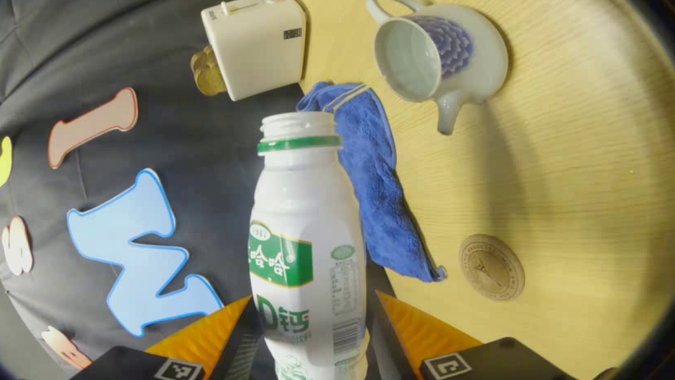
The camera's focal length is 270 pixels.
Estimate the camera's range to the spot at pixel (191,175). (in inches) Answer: The camera is 20.2 inches from the spot at pixel (191,175).
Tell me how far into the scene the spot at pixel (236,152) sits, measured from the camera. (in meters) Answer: Roughly 0.530 meters.
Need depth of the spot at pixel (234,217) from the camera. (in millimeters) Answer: Estimated at 548 millimeters.
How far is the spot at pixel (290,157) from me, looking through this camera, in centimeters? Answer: Around 9.4 centimeters.
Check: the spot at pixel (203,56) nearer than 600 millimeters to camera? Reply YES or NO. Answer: YES
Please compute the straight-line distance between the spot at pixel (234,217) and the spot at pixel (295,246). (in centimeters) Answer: About 50.8 centimeters.
